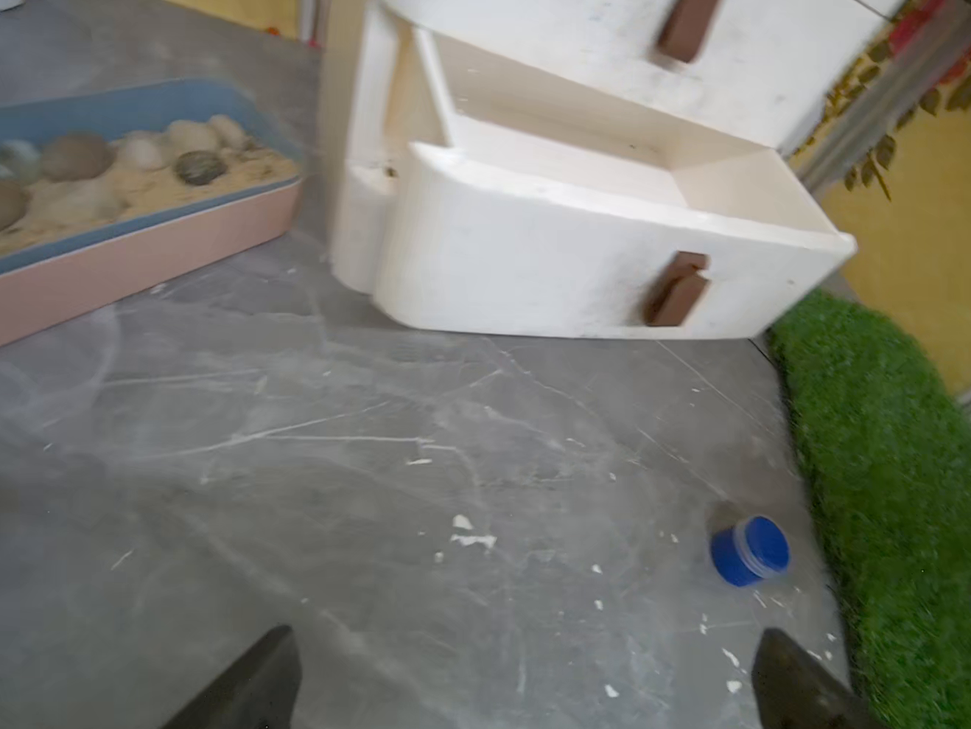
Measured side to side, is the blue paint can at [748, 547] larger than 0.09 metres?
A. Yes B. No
B. No
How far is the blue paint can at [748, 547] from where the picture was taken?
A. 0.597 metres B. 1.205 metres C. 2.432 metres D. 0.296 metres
D. 0.296 metres
